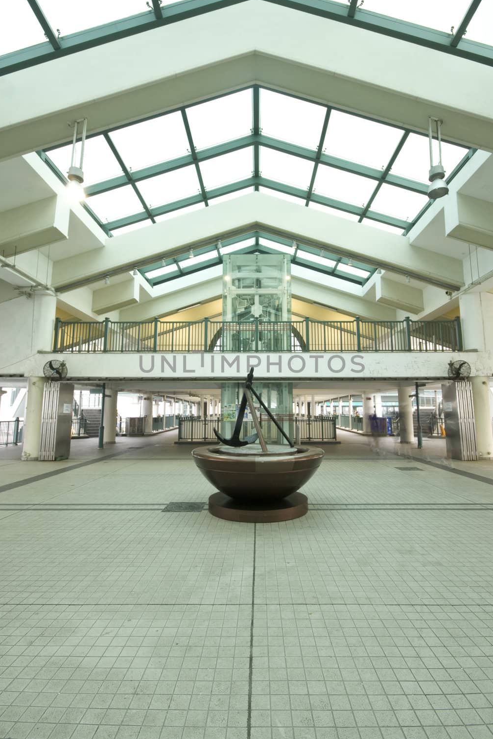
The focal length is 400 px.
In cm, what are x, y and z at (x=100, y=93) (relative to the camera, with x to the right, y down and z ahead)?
(-294, -555, 799)

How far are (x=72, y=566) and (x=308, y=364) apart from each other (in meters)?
10.1

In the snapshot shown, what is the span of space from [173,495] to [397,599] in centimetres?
525

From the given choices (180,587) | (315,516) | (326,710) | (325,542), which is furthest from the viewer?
(315,516)

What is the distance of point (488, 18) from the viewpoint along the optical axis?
6.73 meters

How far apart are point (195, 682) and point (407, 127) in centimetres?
1027

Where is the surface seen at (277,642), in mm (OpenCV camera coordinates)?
(226, 1961, 2923)

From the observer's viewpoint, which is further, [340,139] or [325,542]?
[340,139]

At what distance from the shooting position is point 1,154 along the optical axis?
8347mm

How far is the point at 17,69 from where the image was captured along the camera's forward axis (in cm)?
766

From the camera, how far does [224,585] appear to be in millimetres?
3869

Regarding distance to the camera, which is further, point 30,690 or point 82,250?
point 82,250

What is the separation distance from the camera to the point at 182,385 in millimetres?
16368

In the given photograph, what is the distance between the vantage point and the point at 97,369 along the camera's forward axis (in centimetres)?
1371

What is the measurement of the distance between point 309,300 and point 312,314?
8.19 ft

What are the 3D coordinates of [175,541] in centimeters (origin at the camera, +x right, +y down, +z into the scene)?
(-91, 219, 517)

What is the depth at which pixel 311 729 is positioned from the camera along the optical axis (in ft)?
6.99

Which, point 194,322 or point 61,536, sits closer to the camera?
point 61,536

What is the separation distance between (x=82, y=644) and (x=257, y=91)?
1264 centimetres

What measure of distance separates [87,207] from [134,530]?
1148 cm

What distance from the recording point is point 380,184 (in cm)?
1298

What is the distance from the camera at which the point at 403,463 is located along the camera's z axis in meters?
12.7

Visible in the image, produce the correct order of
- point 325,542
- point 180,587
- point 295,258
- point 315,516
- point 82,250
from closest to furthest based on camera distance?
1. point 180,587
2. point 325,542
3. point 315,516
4. point 82,250
5. point 295,258
